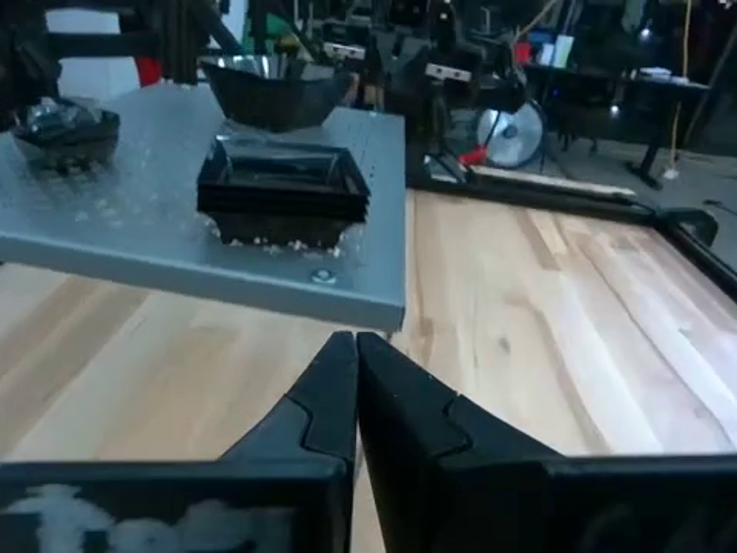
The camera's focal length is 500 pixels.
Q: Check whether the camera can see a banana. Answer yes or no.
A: No.
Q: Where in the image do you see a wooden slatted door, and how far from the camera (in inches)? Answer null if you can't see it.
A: null
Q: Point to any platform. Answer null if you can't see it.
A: x=137, y=231
